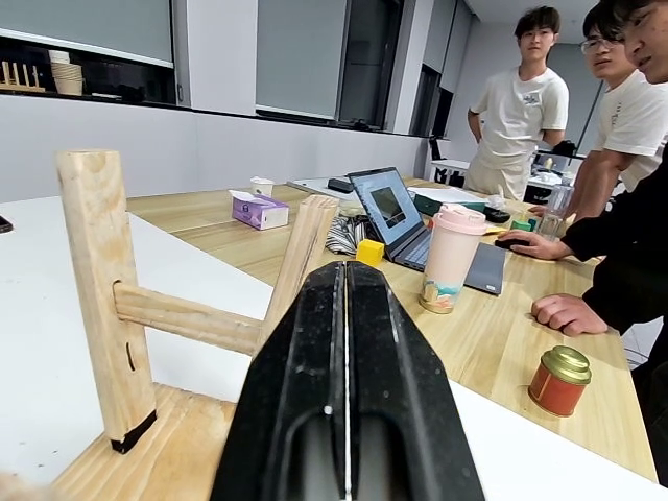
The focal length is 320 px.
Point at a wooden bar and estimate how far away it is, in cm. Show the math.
Location: (193, 320)
Endpoints: (114, 298), (257, 339)
Apparent span = √((257 − 114)² + (339 − 298)²) = 149 px
Physical span ≈ 7.9 cm
Depth = focal length × physical span ÷ apparent span = 320 × 7.9 ÷ 149 = 17.0 cm
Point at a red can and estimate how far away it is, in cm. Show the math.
Location: (562, 378)
Endpoints: (546, 409), (575, 350)
Apparent span = √((575 − 546)² + (409 − 350)²) = 66 px
Physical span ≈ 7.4 cm
Depth = focal length × physical span ÷ apparent span = 320 × 7.4 ÷ 66 = 35.9 cm
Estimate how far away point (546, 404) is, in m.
0.356
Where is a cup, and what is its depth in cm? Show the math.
Location: (460, 227)
Endpoints: (425, 307), (466, 208)
Apparent span = √((466 − 425)² + (307 − 208)²) = 107 px
Physical span ≈ 16.8 cm
Depth = focal length × physical span ÷ apparent span = 320 × 16.8 ÷ 107 = 50.2 cm
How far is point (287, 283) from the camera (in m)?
0.169
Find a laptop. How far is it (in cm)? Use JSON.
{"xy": [409, 235], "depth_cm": 78.9}
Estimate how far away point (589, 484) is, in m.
0.275
